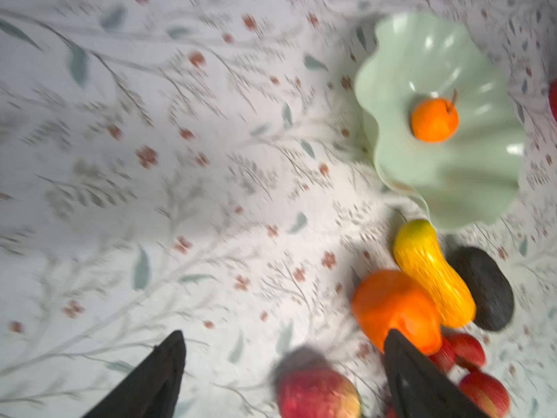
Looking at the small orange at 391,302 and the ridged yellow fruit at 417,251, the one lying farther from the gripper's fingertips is the ridged yellow fruit.
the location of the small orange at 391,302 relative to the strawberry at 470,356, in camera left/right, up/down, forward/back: 10.9 centimetres left, 7.3 centimetres up and 5.2 centimetres back
